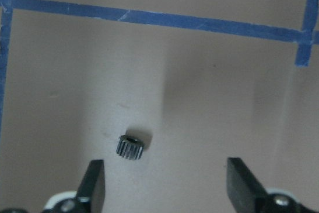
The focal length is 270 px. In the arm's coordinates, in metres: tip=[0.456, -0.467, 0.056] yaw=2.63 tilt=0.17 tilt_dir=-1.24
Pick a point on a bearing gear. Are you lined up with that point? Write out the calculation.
Bearing gear: pixel (131, 147)
Spot straight below the gripper: (169, 143)
Offset right in the picture ≈ -0.032 m
Offset up in the picture ≈ -0.003 m
Picture right, in the arm's axes = (cos(yaw), sin(yaw)) = (cos(2.63), sin(2.63)) = (-0.872, 0.490)
Picture up, in the arm's axes = (-sin(yaw), cos(yaw)) = (-0.490, -0.872)
Move = offset right * picture right + offset up * picture up = -0.032 * (-0.872, 0.490) + (-0.003) * (-0.490, -0.872) = (0.029, -0.013) m
Target = tip + move = (0.456, -0.467) + (0.029, -0.013) = (0.485, -0.480) m
Distance to move = sqrt(0.029^2 + (-0.013)^2) = 0.032 m
Lined up (within 0.02 m)? 0.032 >= 0.02, so no
